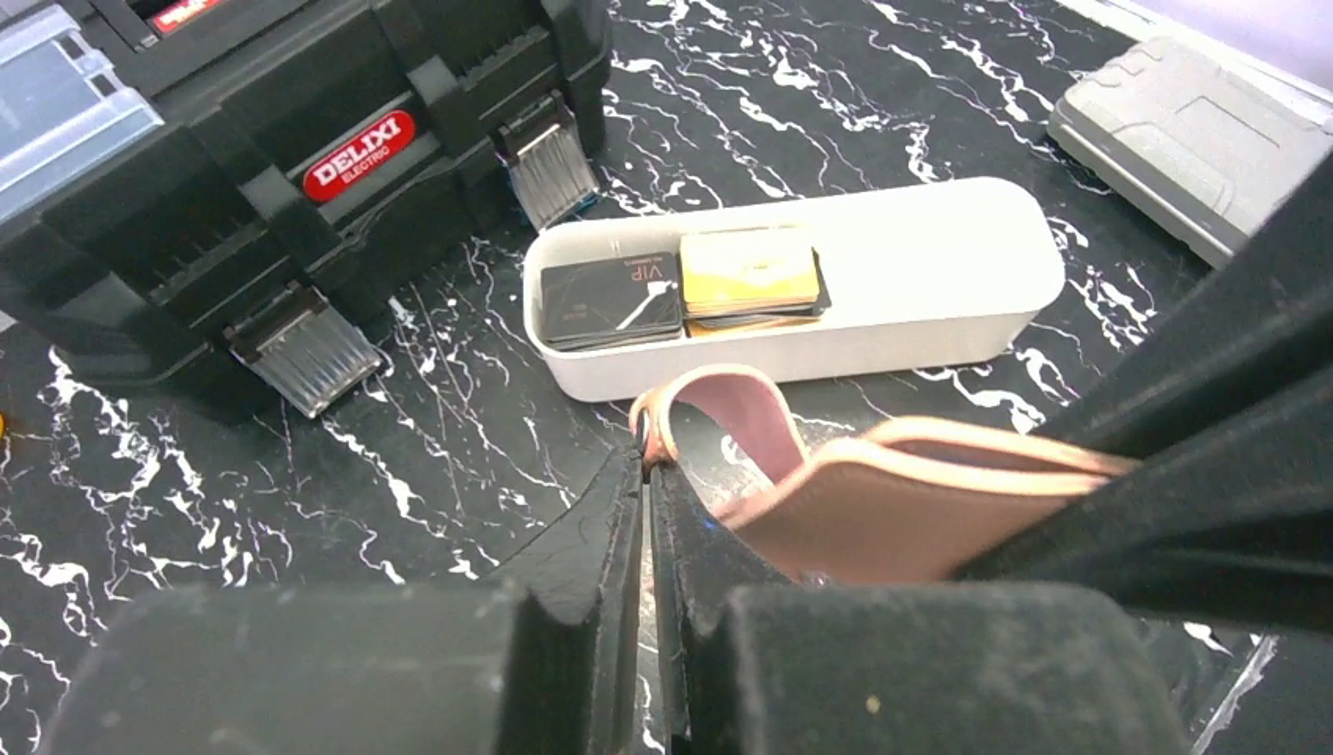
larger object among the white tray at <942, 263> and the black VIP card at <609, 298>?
white tray
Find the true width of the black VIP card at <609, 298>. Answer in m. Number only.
0.059
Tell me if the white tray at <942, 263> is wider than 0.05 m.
yes
